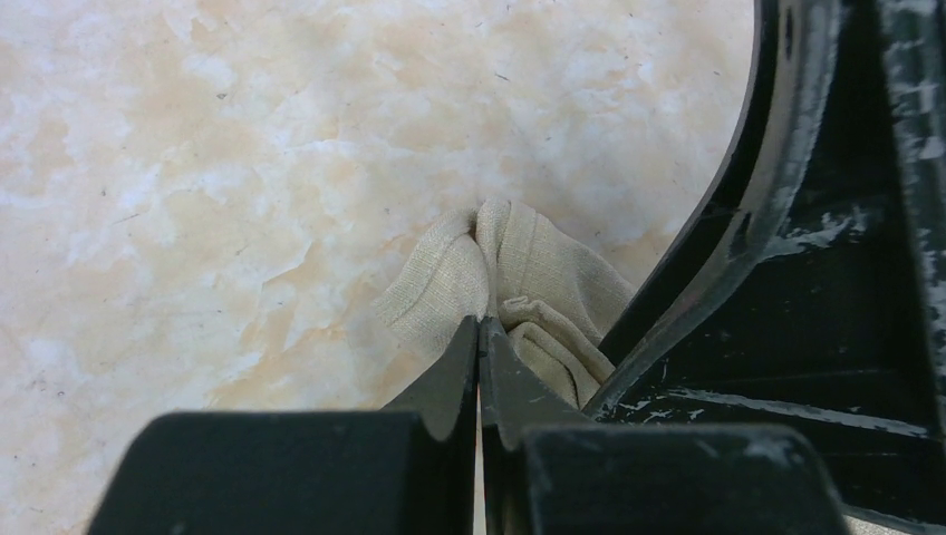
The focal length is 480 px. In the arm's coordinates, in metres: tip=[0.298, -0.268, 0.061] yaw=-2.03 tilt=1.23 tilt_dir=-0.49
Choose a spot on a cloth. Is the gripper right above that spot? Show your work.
Cloth: pixel (498, 266)
Going straight down, the gripper lands at: (469, 356)
Error right in the image ≈ 0.007 m
Error up in the image ≈ 0.027 m
Image right, in the arm's axes = (cos(yaw), sin(yaw)) = (cos(-2.03), sin(-2.03)) = (-0.443, -0.896)
Image up, in the arm's axes = (-sin(yaw), cos(yaw)) = (0.896, -0.443)
Move = error right × image right + error up × image up = 0.007 × (-0.443, -0.896) + 0.027 × (0.896, -0.443) = (0.021, -0.018) m
Goal = tip + move = (0.298, -0.268) + (0.021, -0.018) = (0.319, -0.286) m
Distance to move = √(0.021² + (-0.018)²) = 0.028 m
Lined up (within 0.02 m)? 0.028 ≥ 0.02, so no
